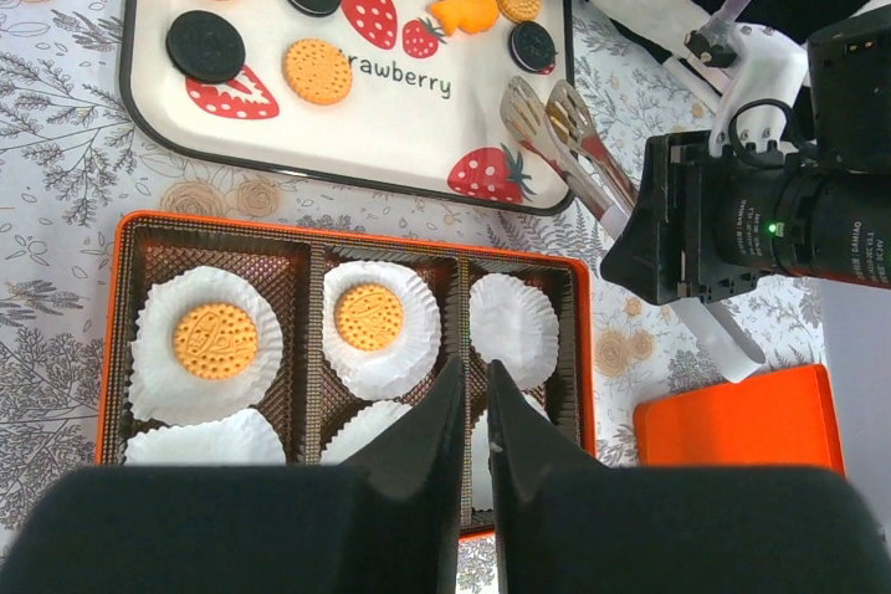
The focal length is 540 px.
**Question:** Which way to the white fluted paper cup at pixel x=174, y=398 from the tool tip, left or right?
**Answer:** Left.

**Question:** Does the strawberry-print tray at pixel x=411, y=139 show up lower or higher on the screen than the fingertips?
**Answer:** Higher.

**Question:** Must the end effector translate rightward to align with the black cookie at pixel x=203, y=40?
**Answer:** Nope.

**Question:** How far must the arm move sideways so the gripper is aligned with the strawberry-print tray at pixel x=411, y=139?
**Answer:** 5.8 cm left.

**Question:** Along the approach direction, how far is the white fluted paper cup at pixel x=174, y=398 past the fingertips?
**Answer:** 7.8 cm.

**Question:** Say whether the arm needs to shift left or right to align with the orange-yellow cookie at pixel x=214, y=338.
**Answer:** Left.

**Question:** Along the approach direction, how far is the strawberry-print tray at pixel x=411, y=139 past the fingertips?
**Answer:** 29.4 cm.

